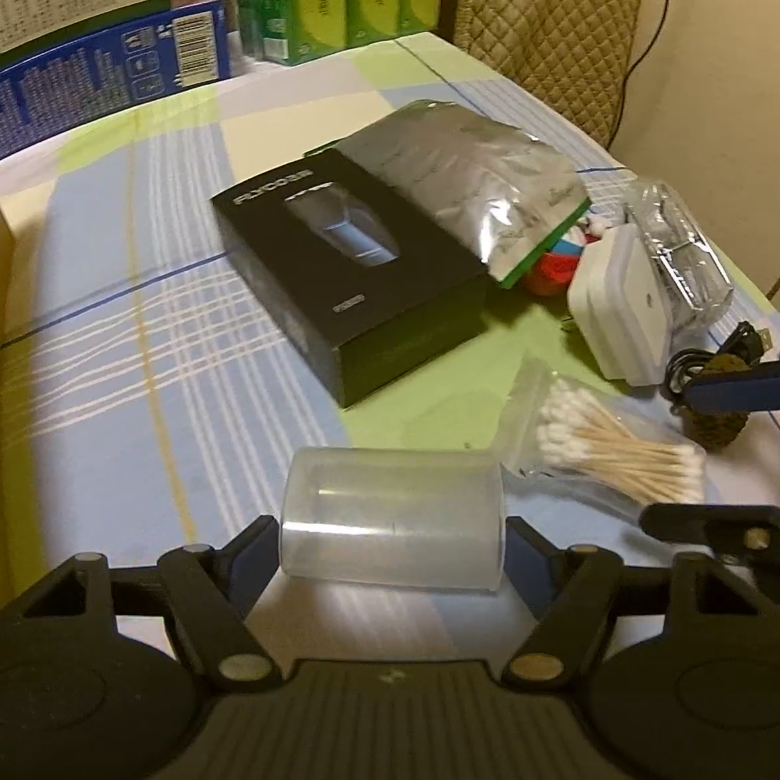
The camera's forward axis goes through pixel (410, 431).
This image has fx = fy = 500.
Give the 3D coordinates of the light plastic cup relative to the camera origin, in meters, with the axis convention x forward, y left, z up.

(0.143, 0.007, -0.032)

